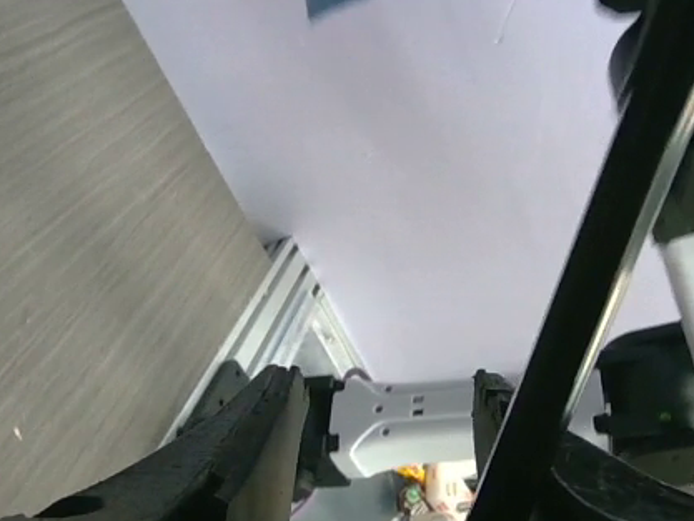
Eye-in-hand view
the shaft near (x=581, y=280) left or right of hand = Right
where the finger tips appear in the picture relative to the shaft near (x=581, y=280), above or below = Below
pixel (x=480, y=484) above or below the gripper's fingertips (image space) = Below
